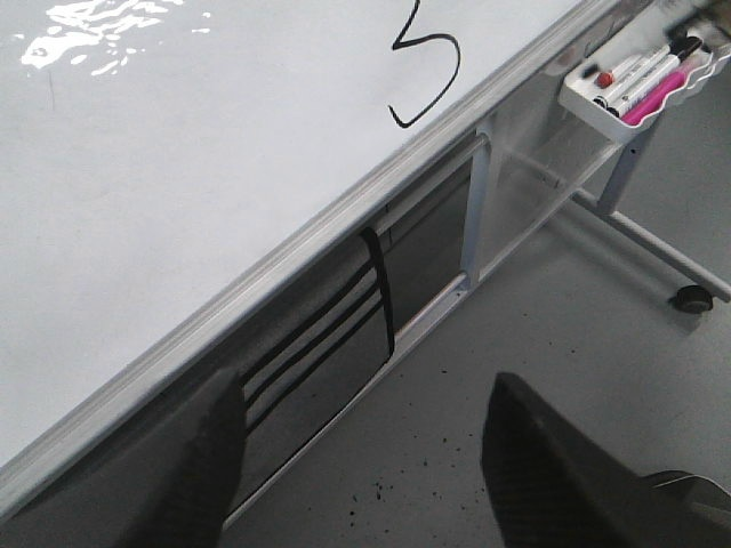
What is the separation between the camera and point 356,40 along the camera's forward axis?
0.314 metres

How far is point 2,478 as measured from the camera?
0.272m

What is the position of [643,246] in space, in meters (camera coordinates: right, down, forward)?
(0.572, -0.011, 1.170)

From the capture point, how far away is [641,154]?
1005 millimetres

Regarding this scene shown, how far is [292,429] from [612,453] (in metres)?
0.719

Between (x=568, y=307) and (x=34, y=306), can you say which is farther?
(x=568, y=307)

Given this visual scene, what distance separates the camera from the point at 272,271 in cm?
32.1

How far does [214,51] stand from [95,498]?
248 mm

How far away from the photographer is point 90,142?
0.258 metres

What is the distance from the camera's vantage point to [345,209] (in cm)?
33.6

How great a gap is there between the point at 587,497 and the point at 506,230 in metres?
0.666

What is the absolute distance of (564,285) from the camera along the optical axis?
3.961 feet

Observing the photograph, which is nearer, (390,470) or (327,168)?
(327,168)

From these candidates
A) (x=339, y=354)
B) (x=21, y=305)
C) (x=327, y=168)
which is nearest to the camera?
(x=21, y=305)

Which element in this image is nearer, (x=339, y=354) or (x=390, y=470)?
(x=339, y=354)

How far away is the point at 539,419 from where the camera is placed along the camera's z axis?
0.304ft

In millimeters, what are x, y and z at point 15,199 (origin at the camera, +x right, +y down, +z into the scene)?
(-153, -23, 248)

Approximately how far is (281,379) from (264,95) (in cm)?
27.0

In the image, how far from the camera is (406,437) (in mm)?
1072

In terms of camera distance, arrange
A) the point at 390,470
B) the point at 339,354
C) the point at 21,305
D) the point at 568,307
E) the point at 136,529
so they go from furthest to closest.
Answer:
1. the point at 568,307
2. the point at 390,470
3. the point at 339,354
4. the point at 21,305
5. the point at 136,529

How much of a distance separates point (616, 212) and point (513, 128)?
0.759 meters

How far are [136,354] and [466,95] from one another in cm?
25.0

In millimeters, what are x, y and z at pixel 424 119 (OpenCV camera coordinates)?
(36, -82, 352)
